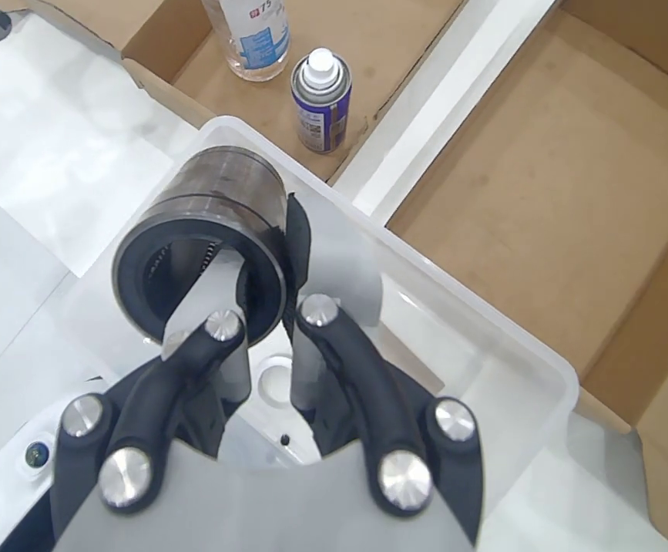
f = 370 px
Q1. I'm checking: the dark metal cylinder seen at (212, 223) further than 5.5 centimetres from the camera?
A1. Yes.

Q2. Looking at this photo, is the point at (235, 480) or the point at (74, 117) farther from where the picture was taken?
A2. The point at (74, 117).

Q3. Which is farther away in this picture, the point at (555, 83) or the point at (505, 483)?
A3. The point at (555, 83).

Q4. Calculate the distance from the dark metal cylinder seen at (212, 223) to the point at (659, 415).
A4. 33.0 centimetres.

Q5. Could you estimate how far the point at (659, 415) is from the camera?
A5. 28.0 centimetres.

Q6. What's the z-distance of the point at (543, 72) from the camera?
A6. 35.2 centimetres.

